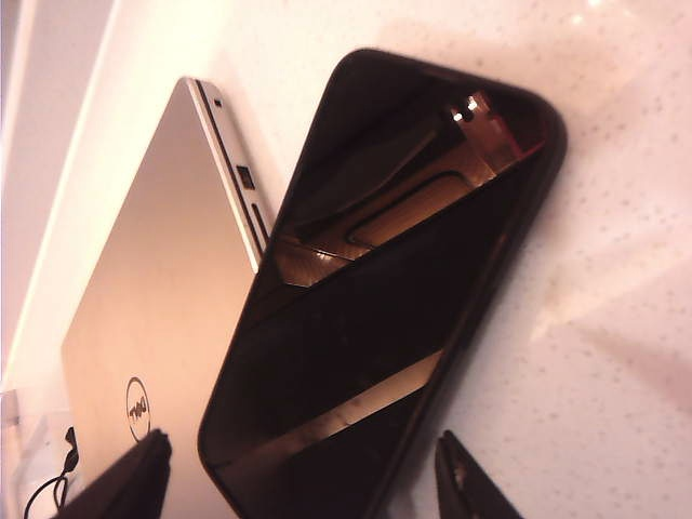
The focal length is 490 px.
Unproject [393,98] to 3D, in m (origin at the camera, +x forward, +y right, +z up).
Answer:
(0.149, 0.012, 0.048)

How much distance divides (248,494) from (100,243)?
0.940 ft

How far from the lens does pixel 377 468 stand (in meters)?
0.145

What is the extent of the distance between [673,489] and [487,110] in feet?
0.320

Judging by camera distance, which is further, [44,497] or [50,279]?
[44,497]

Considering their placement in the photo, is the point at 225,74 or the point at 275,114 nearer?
the point at 275,114

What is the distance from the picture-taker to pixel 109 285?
318 millimetres

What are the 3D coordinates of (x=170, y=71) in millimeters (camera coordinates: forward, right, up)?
(290, -107, 109)

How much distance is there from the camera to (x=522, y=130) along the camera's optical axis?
0.121 m

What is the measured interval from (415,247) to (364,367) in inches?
1.58

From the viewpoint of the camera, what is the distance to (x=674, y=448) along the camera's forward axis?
0.351ft

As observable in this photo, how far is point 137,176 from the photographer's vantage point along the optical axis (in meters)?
0.278

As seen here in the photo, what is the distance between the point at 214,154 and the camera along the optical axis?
0.214 m

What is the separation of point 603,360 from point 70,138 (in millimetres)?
476

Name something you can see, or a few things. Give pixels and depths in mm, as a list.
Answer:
- phone [378, 293]: 149 mm

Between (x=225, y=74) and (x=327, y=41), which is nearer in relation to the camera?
(x=327, y=41)

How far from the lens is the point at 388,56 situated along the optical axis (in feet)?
0.487

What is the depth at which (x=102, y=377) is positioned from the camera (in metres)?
0.335
